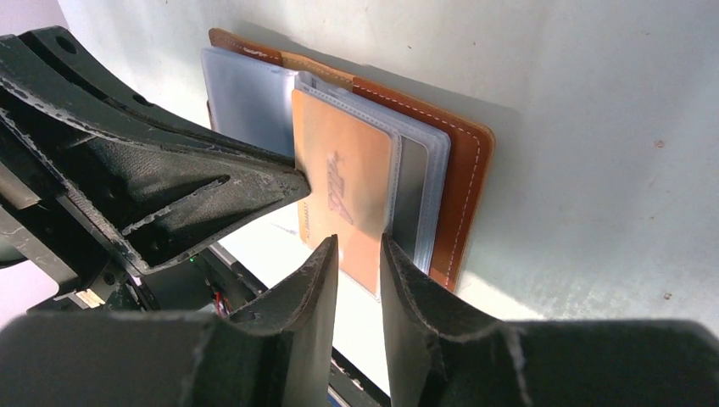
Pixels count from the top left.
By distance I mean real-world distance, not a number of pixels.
the spot at 311,306 / the spot at 77,111 distance: 12 centimeters
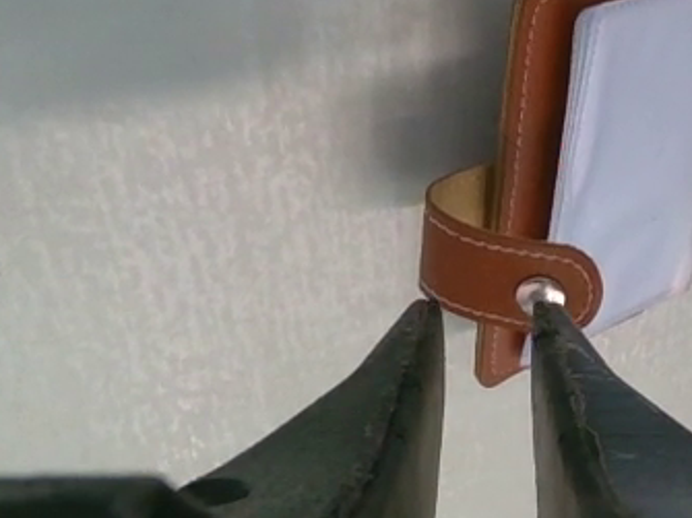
the spot at 211,89 / the spot at 106,432 distance: 8 centimeters
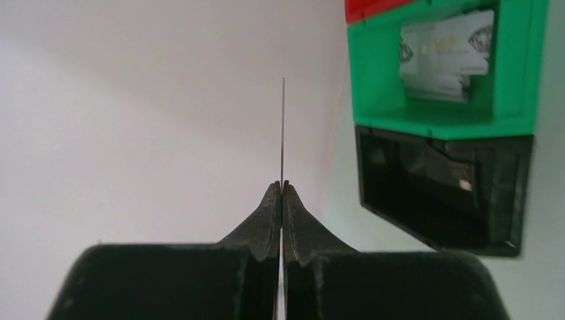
the spot at 219,202 / the spot at 162,41 distance: 32 centimeters
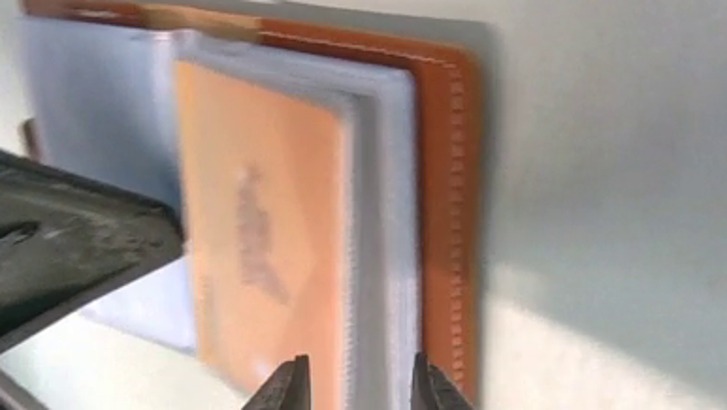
the spot at 215,390 / the spot at 208,164 distance: 9 centimeters
